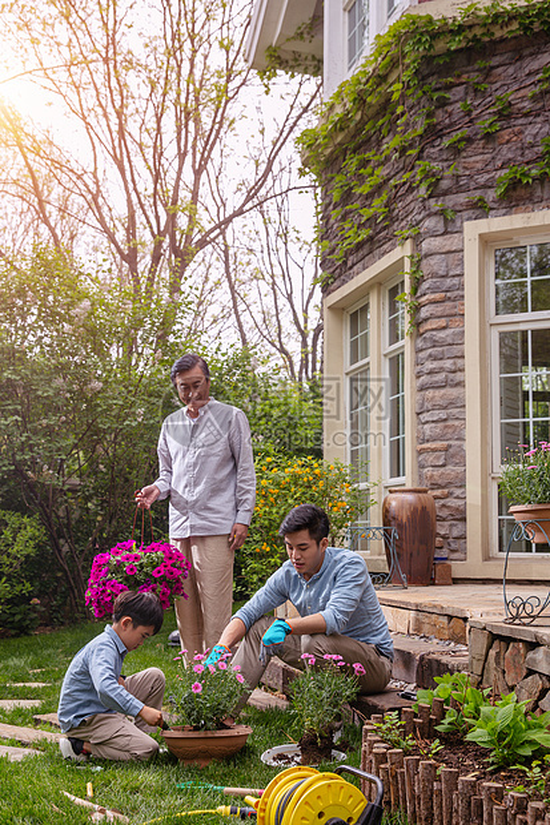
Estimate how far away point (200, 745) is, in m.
2.732
